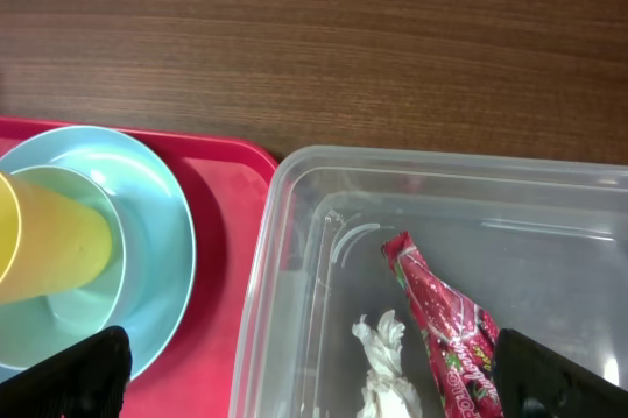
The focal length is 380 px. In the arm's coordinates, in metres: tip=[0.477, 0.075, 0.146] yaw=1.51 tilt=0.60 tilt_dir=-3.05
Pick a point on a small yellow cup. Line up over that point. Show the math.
Small yellow cup: pixel (26, 241)
Going straight down, the gripper lands at: (335, 299)
Error right in the picture ≈ -0.145 m
Error up in the picture ≈ 0.030 m
Picture right, in the arm's axes = (cos(yaw), sin(yaw)) = (cos(1.51), sin(1.51)) = (0.061, 0.998)
Picture up, in the arm's axes = (-sin(yaw), cos(yaw)) = (-0.998, 0.061)
Move = error right * picture right + error up * picture up = -0.145 * (0.061, 0.998) + 0.030 * (-0.998, 0.061) = (-0.039, -0.143) m
Goal = tip + move = (0.477, 0.075) + (-0.039, -0.143) = (0.438, -0.068) m
Length of the move = sqrt((-0.039)^2 + (-0.143)^2) = 0.148 m
Lined up already (within 0.02 m)? 0.148 >= 0.02, so no
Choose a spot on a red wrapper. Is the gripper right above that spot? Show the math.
Red wrapper: pixel (458, 326)
Going straight down, the gripper lands at: (335, 299)
Error right in the picture ≈ 0.070 m
Error up in the picture ≈ -0.013 m
Picture right, in the arm's axes = (cos(yaw), sin(yaw)) = (cos(1.51), sin(1.51)) = (0.061, 0.998)
Picture up, in the arm's axes = (-sin(yaw), cos(yaw)) = (-0.998, 0.061)
Move = error right * picture right + error up * picture up = 0.070 * (0.061, 0.998) + (-0.013) * (-0.998, 0.061) = (0.017, 0.069) m
Goal = tip + move = (0.477, 0.075) + (0.017, 0.069) = (0.494, 0.144) m
Length of the move = sqrt(0.017^2 + 0.069^2) = 0.071 m
Lined up (within 0.02 m)? 0.071 >= 0.02, so no
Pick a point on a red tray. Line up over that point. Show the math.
Red tray: pixel (223, 168)
Going straight down, the gripper lands at: (335, 299)
Error right in the picture ≈ -0.079 m
Error up in the picture ≈ 0.088 m
Picture right, in the arm's axes = (cos(yaw), sin(yaw)) = (cos(1.51), sin(1.51)) = (0.061, 0.998)
Picture up, in the arm's axes = (-sin(yaw), cos(yaw)) = (-0.998, 0.061)
Move = error right * picture right + error up * picture up = -0.079 * (0.061, 0.998) + 0.088 * (-0.998, 0.061) = (-0.093, -0.073) m
Goal = tip + move = (0.477, 0.075) + (-0.093, -0.073) = (0.384, 0.002) m
Length of the move = sqrt((-0.093)^2 + (-0.073)^2) = 0.118 m
Lined up already (within 0.02 m)? 0.118 >= 0.02, so no
